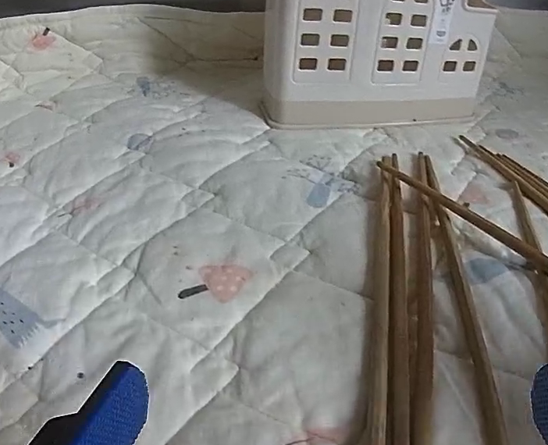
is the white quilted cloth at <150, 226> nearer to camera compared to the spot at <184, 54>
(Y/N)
Y.
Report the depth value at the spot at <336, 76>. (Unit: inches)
Somewhere near 14.0 inches.
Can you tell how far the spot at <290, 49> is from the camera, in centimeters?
Depth: 34.1 centimeters.
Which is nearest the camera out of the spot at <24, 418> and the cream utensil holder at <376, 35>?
The closer one is the spot at <24, 418>.
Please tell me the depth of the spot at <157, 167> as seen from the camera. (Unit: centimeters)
Approximately 32.2 centimeters.
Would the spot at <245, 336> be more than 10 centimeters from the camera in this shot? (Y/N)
Y.
